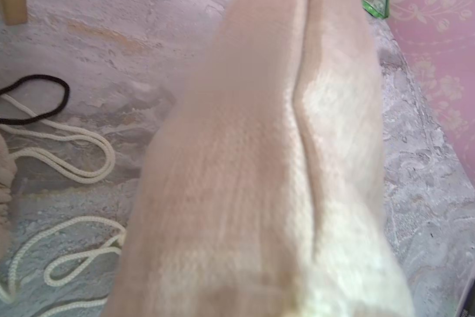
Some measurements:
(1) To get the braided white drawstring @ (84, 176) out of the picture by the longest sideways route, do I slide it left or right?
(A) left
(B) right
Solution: B
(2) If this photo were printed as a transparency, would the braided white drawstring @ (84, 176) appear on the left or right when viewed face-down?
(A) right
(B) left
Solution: A
